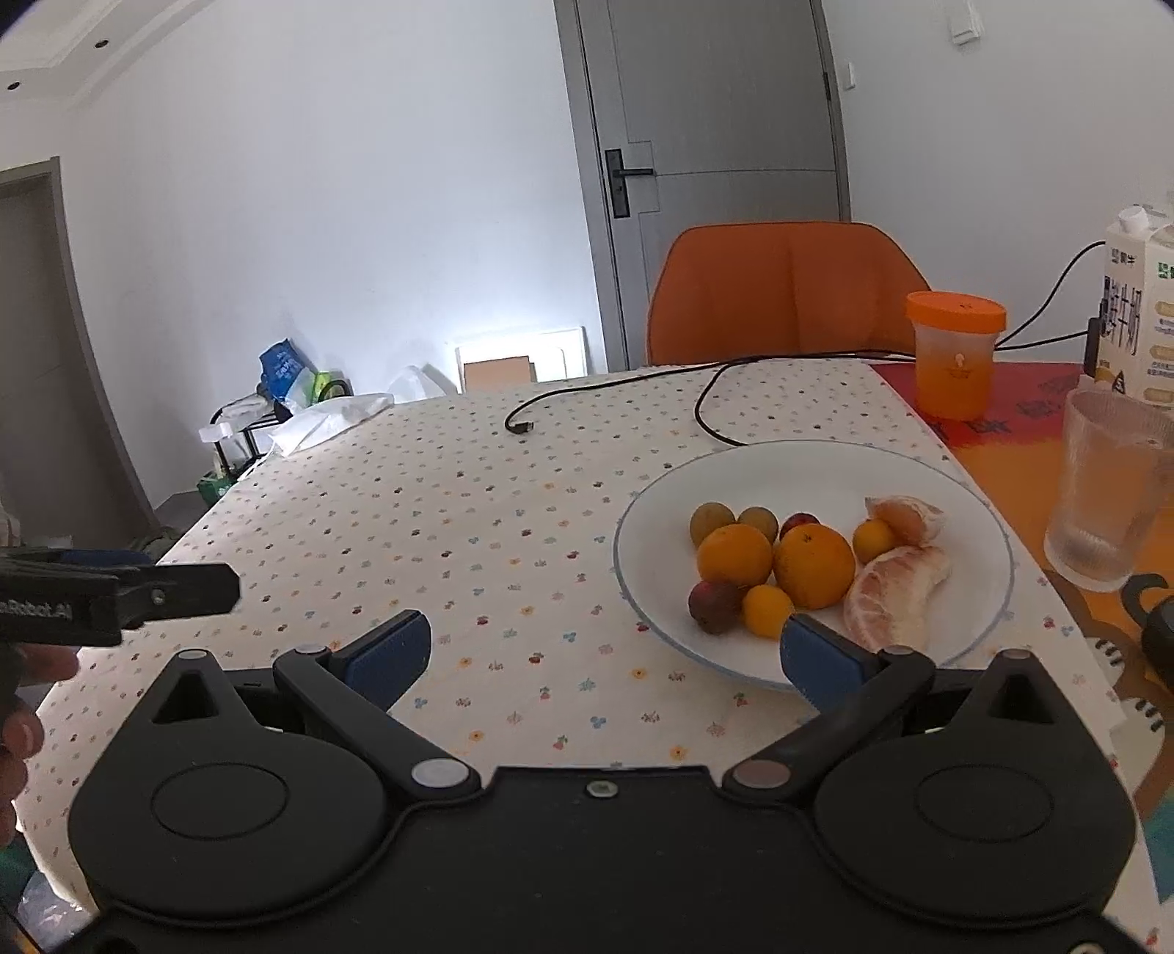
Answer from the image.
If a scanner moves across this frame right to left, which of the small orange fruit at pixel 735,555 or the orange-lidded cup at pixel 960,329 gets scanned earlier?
the orange-lidded cup
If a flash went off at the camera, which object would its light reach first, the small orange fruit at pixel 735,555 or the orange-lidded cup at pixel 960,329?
the small orange fruit
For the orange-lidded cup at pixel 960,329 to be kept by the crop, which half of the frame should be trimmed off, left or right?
left
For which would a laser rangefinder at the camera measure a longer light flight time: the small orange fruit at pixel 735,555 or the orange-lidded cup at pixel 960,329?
the orange-lidded cup
